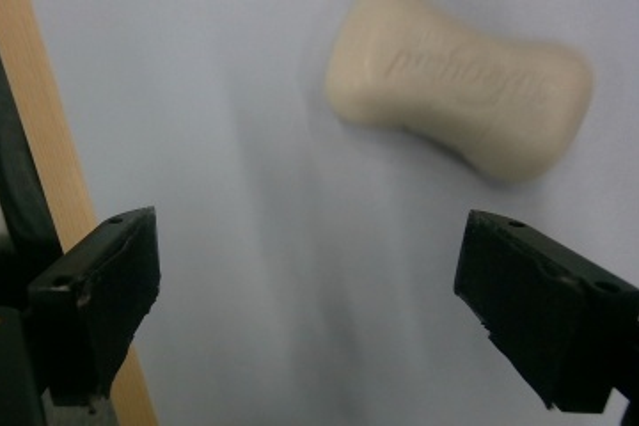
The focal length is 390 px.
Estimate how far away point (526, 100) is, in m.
0.13
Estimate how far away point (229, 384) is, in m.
0.19
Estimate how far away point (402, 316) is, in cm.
17.6
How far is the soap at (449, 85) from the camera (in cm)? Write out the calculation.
True size ≈ 8.9 cm
Edges: (334, 47), (577, 127)
Size in the image = √((577 − 334)² + (127 − 47)²) = 256 px
Depth = focal length × true size / size in the image = 390 × 8.9 / 256 = 13.6 cm
